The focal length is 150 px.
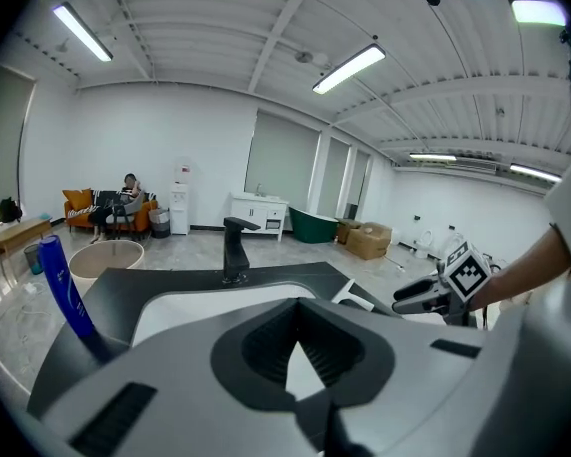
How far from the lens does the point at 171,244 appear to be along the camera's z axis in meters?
1.915

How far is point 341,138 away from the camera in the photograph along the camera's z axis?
3.186 m

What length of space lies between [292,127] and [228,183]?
1.746 meters

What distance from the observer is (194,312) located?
317mm

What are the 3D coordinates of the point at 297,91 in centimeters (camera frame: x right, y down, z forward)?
(17.8, -242.9, 210.7)

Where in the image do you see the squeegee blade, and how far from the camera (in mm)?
[345,293], 390 mm

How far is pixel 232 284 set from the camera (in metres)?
0.391

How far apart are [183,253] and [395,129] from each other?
4.511 meters

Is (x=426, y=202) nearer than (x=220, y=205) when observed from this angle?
No

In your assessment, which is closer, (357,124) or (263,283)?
(263,283)

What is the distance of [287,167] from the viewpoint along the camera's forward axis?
9.872 feet

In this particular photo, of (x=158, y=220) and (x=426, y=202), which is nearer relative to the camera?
(x=158, y=220)

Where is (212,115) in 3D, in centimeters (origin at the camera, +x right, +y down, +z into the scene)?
(-129.0, -194.7, 211.9)

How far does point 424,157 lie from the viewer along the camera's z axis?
2622 millimetres

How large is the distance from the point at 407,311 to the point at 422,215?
5.133 meters

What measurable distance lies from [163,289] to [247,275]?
0.233 metres

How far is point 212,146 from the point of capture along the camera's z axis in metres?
2.303

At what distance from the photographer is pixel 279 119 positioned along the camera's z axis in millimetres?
2634
